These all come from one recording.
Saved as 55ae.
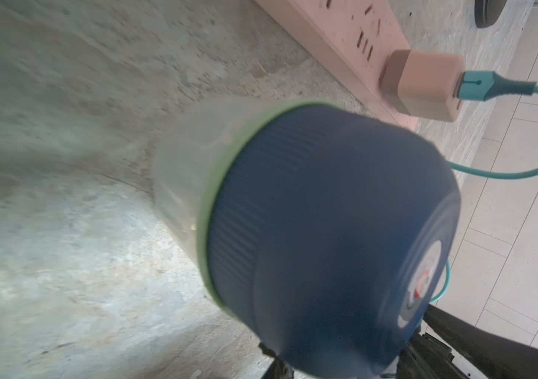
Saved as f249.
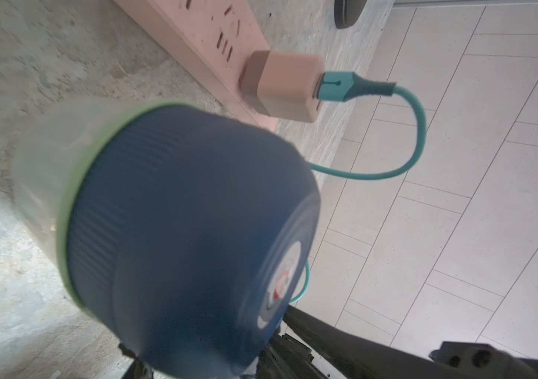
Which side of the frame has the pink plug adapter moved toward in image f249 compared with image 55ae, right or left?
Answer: left
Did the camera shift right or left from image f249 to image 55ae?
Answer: left
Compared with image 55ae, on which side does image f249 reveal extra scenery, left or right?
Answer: right
